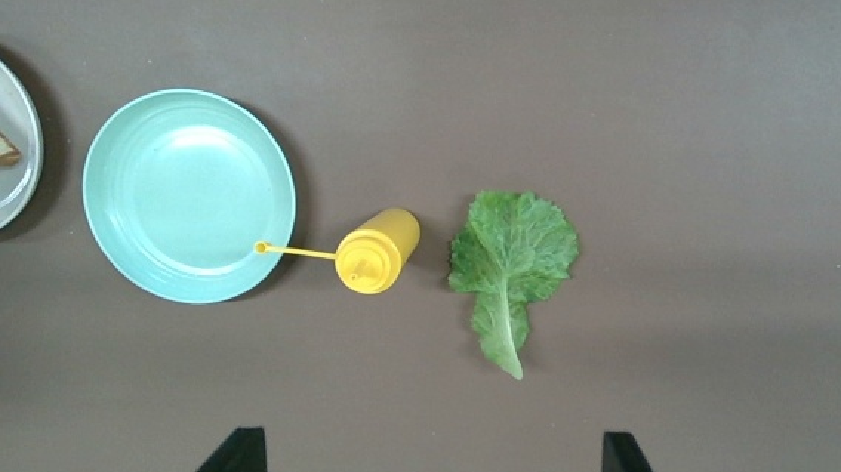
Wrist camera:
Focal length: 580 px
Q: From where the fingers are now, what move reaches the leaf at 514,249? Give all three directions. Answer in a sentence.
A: The gripper-frame move from the fingertips to the leaf at 514,249 is 4.8cm right, 0.5cm up and 36.9cm forward.
